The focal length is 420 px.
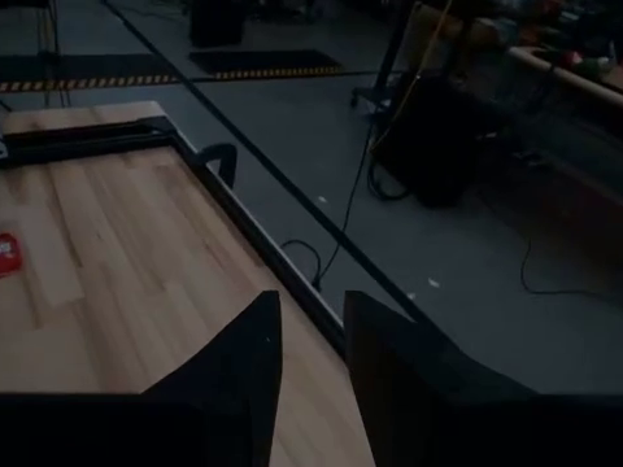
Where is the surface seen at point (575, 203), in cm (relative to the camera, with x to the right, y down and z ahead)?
(156.8, -18.2, 264.5)

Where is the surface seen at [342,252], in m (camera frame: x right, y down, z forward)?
(0.141, 0.090, 2.039)

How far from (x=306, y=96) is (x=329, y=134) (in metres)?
0.584

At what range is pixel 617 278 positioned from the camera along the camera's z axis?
248.4cm

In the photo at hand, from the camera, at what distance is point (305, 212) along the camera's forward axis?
220.1 cm

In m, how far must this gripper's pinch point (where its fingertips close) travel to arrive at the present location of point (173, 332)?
0.447

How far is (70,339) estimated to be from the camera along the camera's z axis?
0.463 m

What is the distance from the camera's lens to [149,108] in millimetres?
883

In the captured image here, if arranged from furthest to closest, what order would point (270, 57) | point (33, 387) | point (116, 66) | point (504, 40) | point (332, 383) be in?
point (270, 57) > point (116, 66) > point (504, 40) > point (332, 383) > point (33, 387)

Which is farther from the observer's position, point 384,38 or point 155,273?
point 384,38

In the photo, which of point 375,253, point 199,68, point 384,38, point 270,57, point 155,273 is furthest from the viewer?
point 384,38

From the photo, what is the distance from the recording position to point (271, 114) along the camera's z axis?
2.960m

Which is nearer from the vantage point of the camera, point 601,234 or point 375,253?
point 375,253

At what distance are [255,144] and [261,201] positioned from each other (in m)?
0.578

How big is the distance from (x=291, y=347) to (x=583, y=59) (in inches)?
94.49

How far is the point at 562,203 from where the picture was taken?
105.82 inches

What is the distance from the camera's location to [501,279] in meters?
2.198

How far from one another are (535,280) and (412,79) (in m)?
1.263

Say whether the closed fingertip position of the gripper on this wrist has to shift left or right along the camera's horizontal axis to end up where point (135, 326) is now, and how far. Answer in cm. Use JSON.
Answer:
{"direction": "left", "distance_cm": 21.7}

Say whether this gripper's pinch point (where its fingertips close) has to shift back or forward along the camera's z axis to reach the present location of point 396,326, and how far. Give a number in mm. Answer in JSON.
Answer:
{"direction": "back", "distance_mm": 25}

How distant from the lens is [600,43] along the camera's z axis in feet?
8.464

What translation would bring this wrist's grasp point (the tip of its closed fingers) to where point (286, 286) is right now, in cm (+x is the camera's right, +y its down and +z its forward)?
(-3.9, 5.8, 50.8)

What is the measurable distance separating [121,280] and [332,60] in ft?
13.194

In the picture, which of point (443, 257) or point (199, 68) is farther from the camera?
point (199, 68)

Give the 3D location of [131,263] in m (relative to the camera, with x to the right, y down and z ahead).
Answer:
(-0.251, 0.043, 0.569)

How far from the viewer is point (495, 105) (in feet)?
8.163

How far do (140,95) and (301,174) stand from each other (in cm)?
124.2
